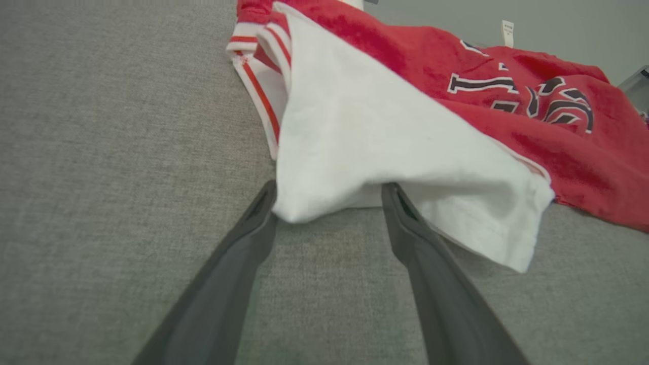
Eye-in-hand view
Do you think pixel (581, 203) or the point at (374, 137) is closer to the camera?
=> the point at (374, 137)
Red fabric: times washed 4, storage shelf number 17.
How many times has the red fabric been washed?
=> 4 times
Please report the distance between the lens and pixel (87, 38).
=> 133 mm
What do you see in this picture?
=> Two dark gripper fingers are at a piece of white fabric, with red fabric bearing white lettering behind it, all on a grey surface.
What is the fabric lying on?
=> A grey surface
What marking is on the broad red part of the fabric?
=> White lettering with dark outlines
